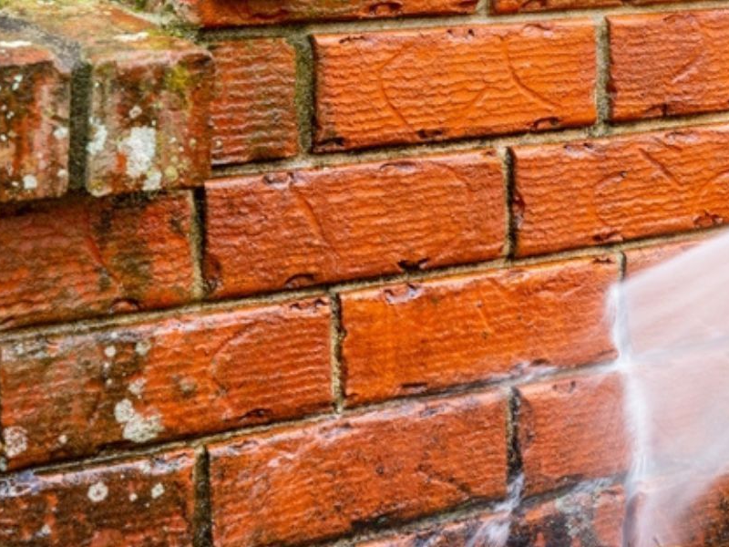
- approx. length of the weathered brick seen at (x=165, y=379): 20 centimeters
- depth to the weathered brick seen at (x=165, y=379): 150 centimeters
